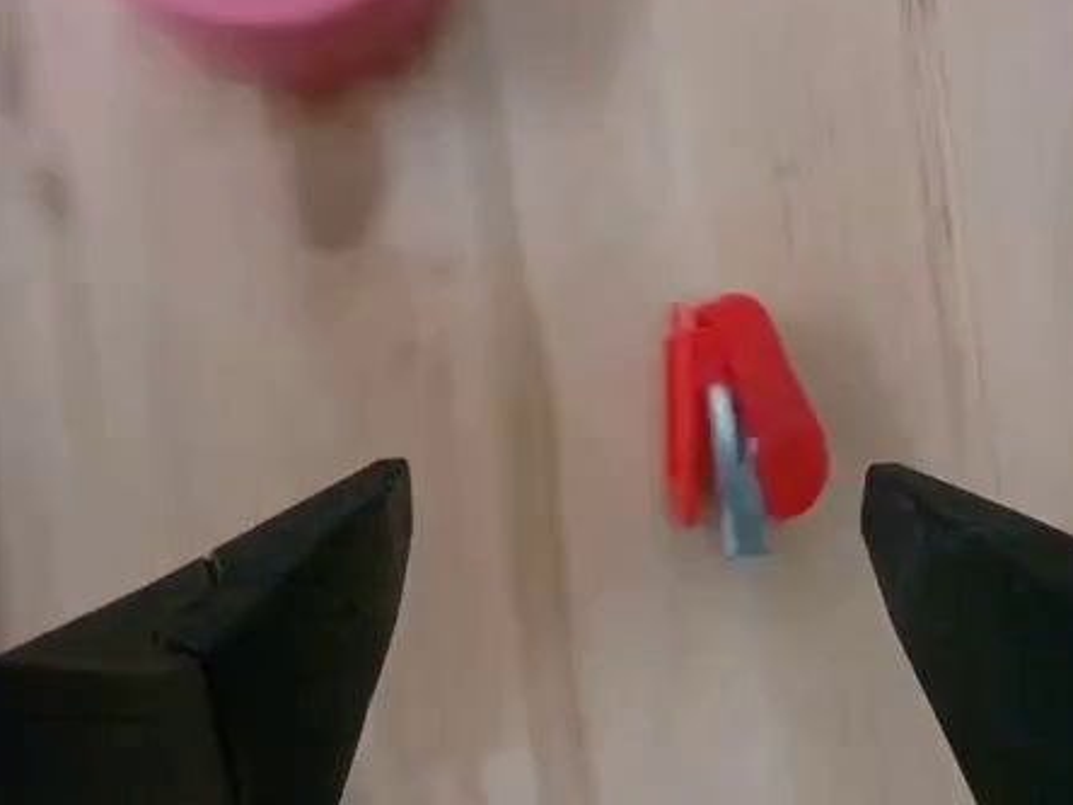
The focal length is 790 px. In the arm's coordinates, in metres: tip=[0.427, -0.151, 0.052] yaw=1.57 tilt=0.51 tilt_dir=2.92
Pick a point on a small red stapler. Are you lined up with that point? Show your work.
Small red stapler: at (740, 431)
Where the gripper would land: (600, 507)
Offset right in the image ≈ 0.019 m
Offset up in the image ≈ 0.012 m
Image right, in the arm's axes = (cos(yaw), sin(yaw)) = (cos(1.57), sin(1.57)) = (0.001, 1.000)
Image up, in the arm's axes = (-sin(yaw), cos(yaw)) = (-1.000, 0.001)
Move = offset right * image right + offset up * image up = 0.019 * (0.001, 1.000) + 0.012 * (-1.000, 0.001) = (-0.012, 0.019) m
Target = tip + move = (0.427, -0.151) + (-0.012, 0.019) = (0.415, -0.132) m
Distance to move = sqrt((-0.012)^2 + 0.019^2) = 0.022 m
Lined up (within 0.02 m)? 0.022 >= 0.02, so no
